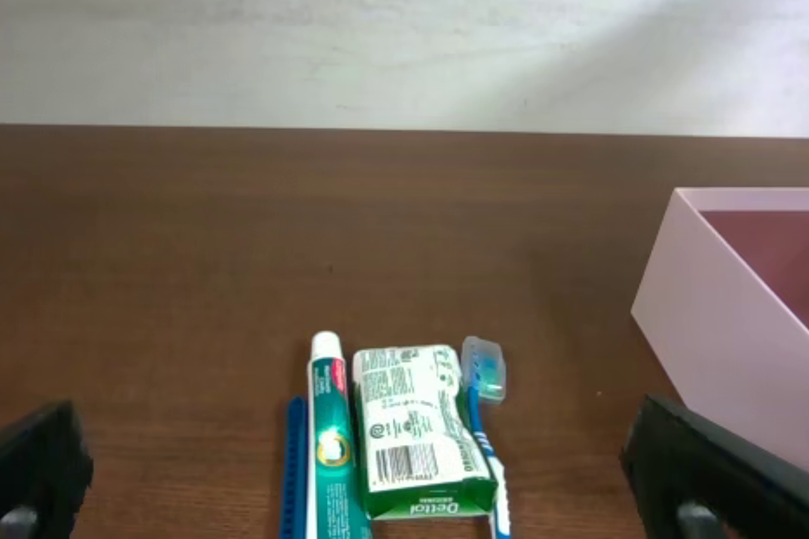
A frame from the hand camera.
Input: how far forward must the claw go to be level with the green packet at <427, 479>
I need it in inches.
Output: 3.7 in
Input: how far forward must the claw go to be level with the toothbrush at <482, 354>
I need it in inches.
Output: 7.3 in
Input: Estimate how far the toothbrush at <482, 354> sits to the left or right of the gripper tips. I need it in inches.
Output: Right 2.7 in
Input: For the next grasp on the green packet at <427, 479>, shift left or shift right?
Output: Right
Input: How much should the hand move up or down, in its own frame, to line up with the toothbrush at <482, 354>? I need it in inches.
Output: Down 5.2 in
